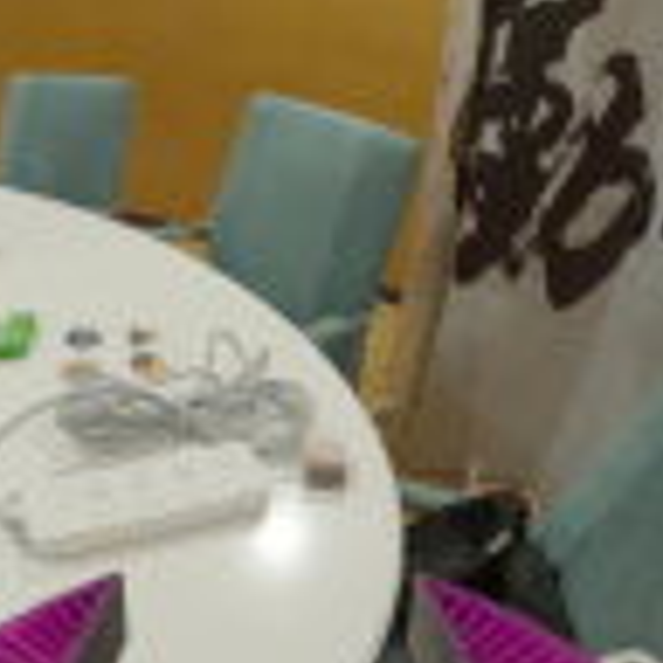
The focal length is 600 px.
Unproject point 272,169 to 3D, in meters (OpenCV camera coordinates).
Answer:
(-0.128, -0.369, 1.333)

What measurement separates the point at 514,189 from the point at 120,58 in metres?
2.26

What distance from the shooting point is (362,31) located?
7.558 feet

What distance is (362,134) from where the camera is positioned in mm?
1192

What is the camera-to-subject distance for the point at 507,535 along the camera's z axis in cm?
65.9

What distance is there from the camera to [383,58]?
7.638ft

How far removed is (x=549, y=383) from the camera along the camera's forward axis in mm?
1508

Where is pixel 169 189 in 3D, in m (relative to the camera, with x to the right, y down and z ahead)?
(-0.802, -0.719, 2.905)

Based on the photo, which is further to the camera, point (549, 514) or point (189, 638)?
point (549, 514)

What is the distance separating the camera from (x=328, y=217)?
1.24 m

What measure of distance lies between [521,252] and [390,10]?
4.801ft

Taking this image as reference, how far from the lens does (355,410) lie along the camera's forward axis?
71.7 centimetres

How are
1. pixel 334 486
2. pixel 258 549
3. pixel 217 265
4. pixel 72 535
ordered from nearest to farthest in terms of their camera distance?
pixel 72 535 < pixel 258 549 < pixel 334 486 < pixel 217 265

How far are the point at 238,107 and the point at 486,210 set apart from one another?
5.660 feet

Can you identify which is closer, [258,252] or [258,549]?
[258,549]

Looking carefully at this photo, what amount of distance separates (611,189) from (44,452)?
3.997 feet

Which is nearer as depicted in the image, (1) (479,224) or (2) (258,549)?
(2) (258,549)

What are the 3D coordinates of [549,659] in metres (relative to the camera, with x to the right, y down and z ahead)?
(0.048, 0.069, 0.109)

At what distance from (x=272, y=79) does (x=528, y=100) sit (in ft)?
5.44

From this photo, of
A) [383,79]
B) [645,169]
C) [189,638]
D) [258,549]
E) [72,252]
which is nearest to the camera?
[189,638]

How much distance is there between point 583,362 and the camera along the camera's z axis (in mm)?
1468

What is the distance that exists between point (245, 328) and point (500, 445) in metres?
1.02

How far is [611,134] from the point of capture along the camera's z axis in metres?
1.16
